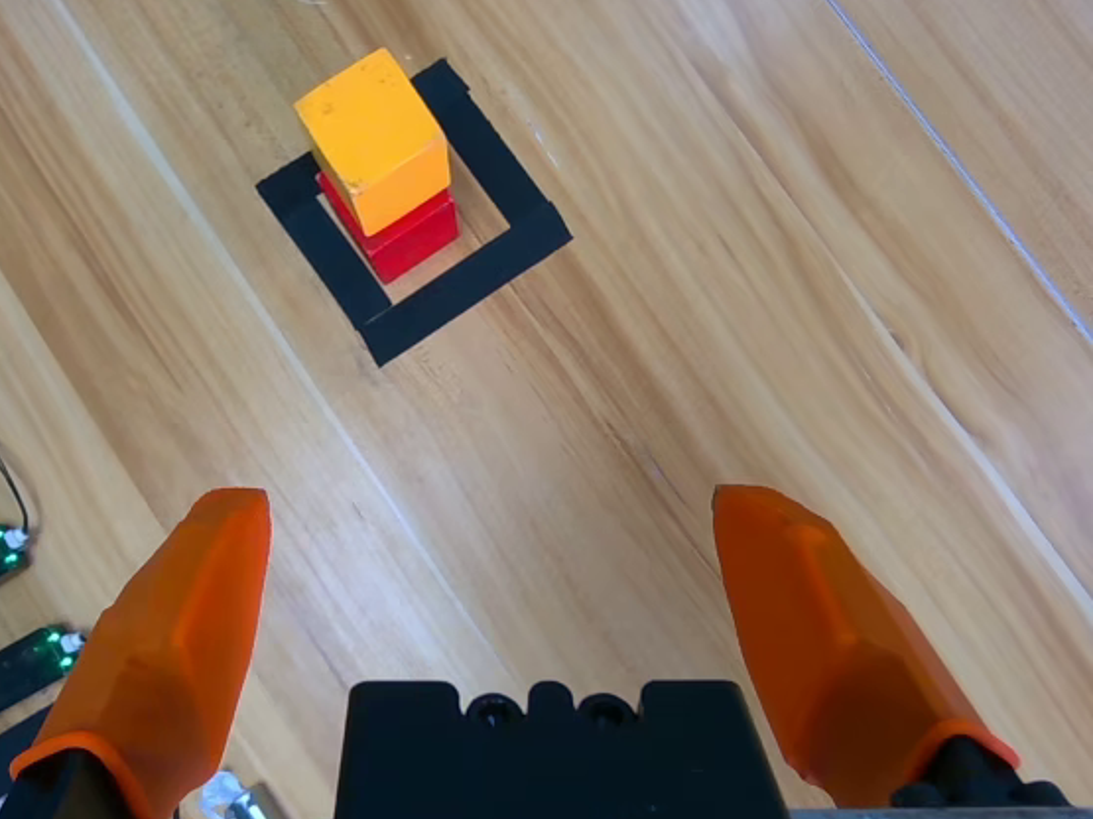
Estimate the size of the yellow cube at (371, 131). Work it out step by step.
Real size: about 5.2 cm
Opposite edges: (336, 77), (418, 205)
Size in the image = sqrt((418 - 336)^2 + (205 - 77)^2) = 152 px
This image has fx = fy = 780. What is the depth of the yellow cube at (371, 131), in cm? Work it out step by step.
Distance = focal length * real size / size in the image = 780 * 5.2 / 152 = 26.7 cm
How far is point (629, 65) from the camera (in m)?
0.341
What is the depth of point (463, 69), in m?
0.345
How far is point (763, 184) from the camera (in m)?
0.335
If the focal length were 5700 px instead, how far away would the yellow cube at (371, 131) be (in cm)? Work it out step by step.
Distance = focal length * real size / size in the image = 5700 * 5.2 / 152 = 195.0 cm
